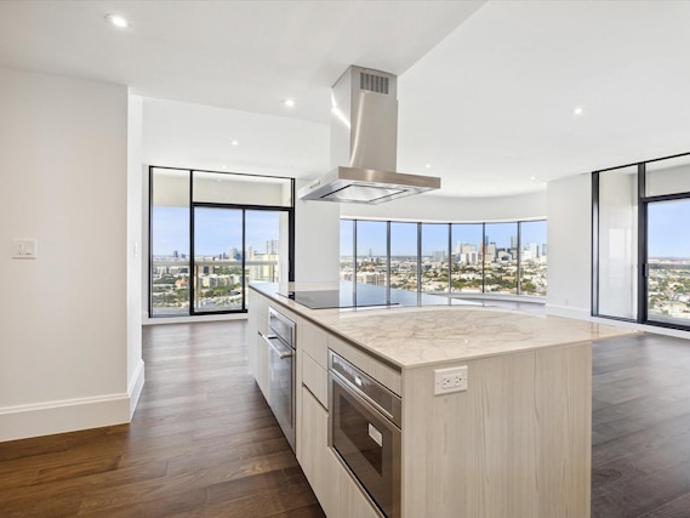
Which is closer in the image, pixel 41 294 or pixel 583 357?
pixel 583 357

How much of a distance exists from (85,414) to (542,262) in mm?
9052

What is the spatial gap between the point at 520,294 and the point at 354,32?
28.9 feet

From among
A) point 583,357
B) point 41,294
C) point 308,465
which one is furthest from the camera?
point 41,294

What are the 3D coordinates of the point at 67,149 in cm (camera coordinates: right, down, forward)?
(-195, -77, 261)

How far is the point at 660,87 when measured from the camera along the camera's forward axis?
305 cm

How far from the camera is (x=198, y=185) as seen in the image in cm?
664

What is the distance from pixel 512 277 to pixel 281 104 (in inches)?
322

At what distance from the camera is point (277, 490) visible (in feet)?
6.26

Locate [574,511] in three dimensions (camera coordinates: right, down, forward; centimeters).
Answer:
(91, 100, 140)

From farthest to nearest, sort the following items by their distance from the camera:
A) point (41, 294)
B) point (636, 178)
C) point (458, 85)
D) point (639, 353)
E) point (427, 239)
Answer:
point (427, 239) → point (636, 178) → point (639, 353) → point (458, 85) → point (41, 294)

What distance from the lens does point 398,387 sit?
1.08 metres

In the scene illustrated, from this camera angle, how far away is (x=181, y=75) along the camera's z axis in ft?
8.66

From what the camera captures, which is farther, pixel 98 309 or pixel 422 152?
pixel 422 152

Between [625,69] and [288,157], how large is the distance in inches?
163

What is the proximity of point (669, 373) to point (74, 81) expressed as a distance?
5955 millimetres

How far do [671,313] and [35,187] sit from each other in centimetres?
780

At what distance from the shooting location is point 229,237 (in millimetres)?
6920

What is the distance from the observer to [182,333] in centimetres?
566

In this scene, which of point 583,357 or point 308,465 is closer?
point 583,357

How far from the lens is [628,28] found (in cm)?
226

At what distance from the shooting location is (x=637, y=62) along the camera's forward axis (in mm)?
2651

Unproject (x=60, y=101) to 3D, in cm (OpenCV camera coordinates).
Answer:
(-199, -110, 260)
